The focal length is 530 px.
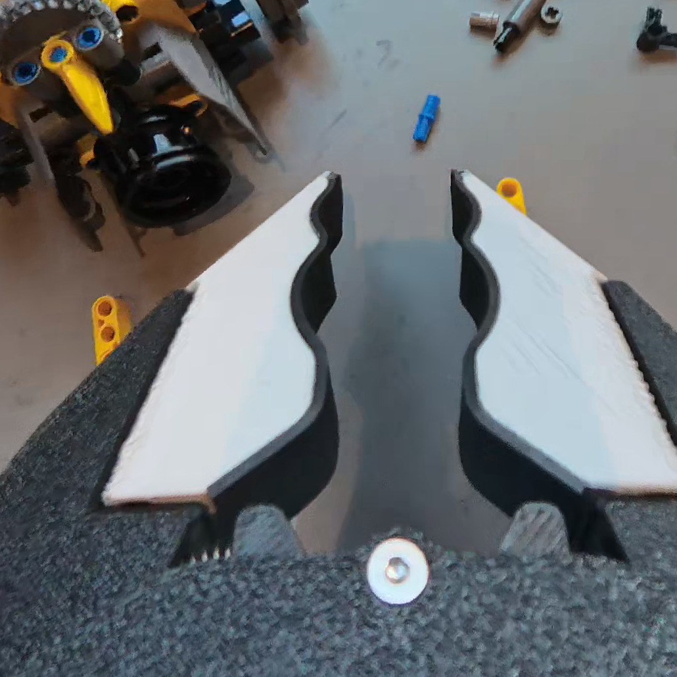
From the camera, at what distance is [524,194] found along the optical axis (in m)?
0.160

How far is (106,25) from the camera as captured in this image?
12.2 centimetres

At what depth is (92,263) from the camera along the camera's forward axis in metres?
0.185

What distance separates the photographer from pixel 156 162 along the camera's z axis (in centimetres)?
13.5

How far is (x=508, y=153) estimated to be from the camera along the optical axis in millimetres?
161

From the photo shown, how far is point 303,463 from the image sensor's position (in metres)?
0.076

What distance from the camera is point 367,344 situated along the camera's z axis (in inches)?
6.60

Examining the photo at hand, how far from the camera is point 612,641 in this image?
0.051 m

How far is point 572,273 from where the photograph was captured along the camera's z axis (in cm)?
9.3
